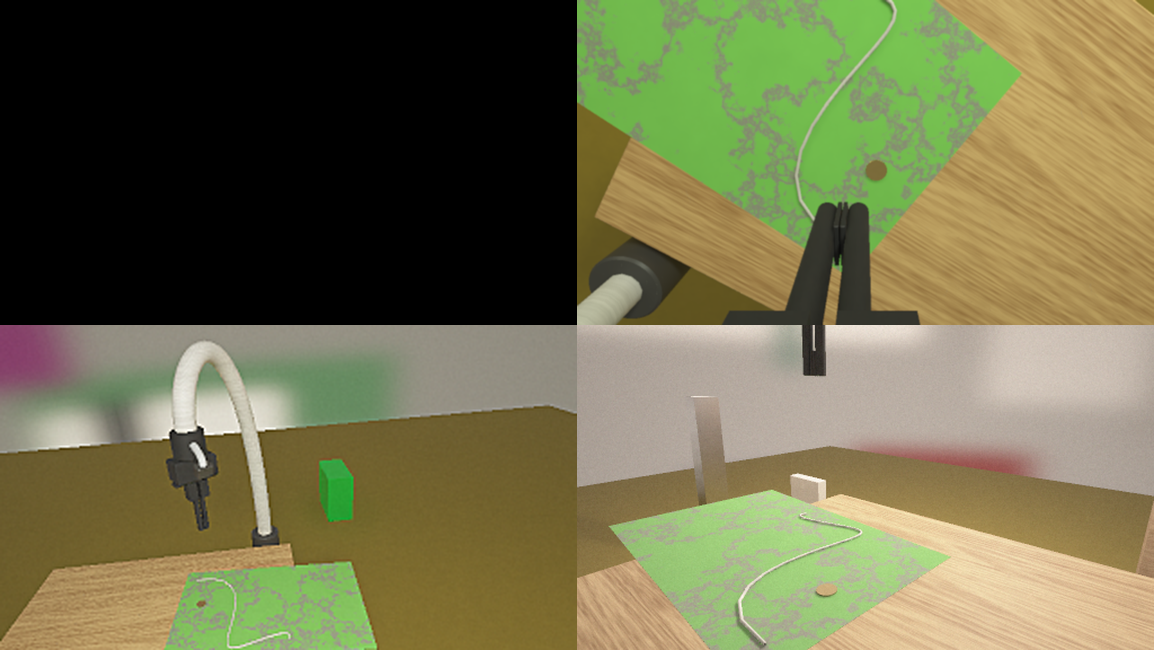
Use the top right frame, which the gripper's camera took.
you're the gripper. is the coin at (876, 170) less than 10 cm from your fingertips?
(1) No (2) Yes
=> 1
